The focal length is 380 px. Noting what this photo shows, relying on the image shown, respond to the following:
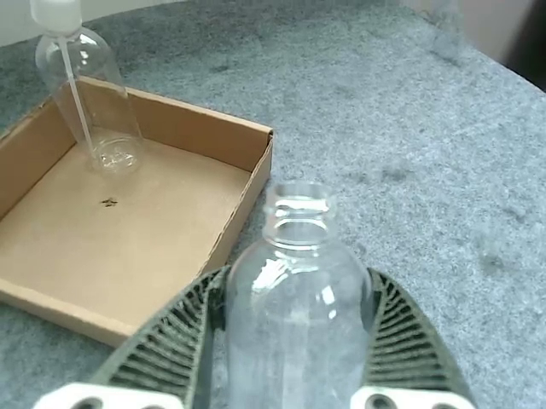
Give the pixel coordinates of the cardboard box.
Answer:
(128, 239)

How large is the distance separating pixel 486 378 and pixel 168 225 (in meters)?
0.207

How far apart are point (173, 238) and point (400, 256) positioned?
0.483 feet

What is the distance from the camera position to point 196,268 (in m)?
0.236

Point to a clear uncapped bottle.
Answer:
(294,315)

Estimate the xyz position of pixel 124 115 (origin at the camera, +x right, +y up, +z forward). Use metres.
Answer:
(-0.103, 0.058, 0.252)

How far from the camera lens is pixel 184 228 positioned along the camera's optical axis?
0.830 feet

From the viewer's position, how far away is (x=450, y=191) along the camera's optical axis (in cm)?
28.5

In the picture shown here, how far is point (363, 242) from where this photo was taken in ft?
0.836

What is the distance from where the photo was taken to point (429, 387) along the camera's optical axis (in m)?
0.079

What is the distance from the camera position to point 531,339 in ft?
0.726

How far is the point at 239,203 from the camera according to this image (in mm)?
226

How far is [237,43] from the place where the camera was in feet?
1.280

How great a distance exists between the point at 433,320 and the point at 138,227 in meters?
0.192

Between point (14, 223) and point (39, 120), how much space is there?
71mm

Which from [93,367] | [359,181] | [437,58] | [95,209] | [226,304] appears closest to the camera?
[226,304]

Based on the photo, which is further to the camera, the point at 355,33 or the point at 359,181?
the point at 355,33

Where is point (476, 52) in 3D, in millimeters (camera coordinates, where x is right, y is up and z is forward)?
(201, 159, 403)

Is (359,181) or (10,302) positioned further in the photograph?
(359,181)
